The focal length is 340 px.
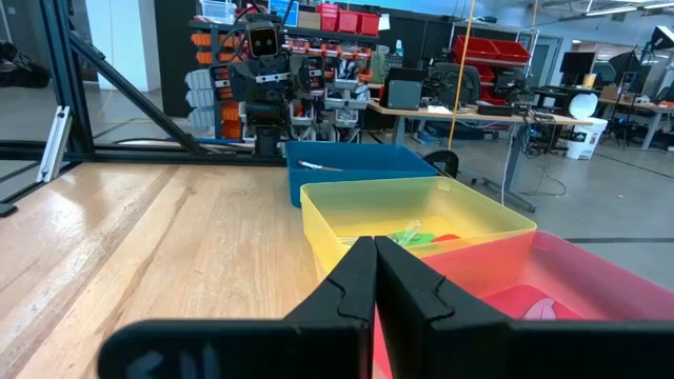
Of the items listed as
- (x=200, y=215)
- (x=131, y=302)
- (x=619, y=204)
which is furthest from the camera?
(x=619, y=204)

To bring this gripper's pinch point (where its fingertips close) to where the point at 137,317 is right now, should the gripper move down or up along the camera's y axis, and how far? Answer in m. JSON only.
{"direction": "down", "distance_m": 0.096}

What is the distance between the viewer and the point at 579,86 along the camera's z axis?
4.36 m

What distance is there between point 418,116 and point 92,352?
218.1cm

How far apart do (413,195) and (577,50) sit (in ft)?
18.23

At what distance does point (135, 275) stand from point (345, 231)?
0.27m

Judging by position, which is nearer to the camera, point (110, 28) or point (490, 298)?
point (490, 298)

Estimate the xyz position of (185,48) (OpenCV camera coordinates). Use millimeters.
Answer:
(-1654, -1564, 3685)

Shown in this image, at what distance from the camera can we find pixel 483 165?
3621mm

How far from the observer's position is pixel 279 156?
0.75 meters

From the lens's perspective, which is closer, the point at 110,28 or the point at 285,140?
the point at 285,140

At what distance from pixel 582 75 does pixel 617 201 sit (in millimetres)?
2038

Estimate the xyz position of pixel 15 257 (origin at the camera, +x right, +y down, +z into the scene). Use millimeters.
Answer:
(-359, 72, 376)

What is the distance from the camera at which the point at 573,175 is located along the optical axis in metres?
3.89

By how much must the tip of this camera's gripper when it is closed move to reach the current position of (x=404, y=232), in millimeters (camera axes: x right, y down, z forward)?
(88, 39, 391)

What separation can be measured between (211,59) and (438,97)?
5.599 ft

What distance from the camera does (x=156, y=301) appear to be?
13.08 inches

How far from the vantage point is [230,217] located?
1.674 ft

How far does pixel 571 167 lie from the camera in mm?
4167

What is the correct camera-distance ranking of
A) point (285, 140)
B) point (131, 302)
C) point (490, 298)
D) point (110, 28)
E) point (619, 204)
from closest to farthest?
1. point (131, 302)
2. point (490, 298)
3. point (285, 140)
4. point (619, 204)
5. point (110, 28)

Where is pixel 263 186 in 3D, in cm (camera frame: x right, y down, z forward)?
(-13.7, -1.1, 63.3)

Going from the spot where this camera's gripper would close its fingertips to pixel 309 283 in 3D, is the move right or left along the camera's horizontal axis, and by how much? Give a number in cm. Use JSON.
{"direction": "left", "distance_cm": 4.3}

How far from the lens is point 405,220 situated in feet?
1.81

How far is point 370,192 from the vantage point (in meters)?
0.51

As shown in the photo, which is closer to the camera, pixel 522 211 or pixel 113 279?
pixel 113 279

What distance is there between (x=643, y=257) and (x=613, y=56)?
147.67 inches

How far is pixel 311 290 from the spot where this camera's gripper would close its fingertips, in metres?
0.28
